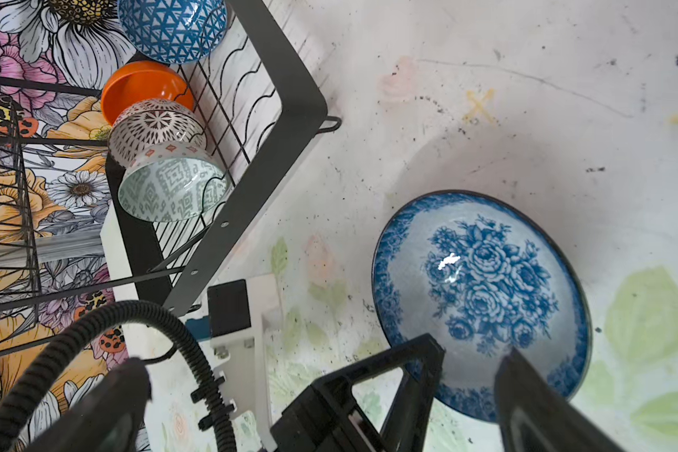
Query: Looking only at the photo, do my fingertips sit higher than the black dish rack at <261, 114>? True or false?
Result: false
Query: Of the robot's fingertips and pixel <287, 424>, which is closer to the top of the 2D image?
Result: the robot's fingertips
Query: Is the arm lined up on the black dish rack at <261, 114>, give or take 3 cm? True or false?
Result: false
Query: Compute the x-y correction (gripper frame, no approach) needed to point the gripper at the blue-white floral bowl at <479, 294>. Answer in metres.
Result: 0.110 to the right / 0.087 down
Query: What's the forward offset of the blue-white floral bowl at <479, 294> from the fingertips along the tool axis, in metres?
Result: 0.115
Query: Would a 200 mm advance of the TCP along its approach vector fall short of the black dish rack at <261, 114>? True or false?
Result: true
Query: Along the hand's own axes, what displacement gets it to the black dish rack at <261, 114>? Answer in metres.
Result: 0.058 to the left / 0.031 down / 0.310 forward
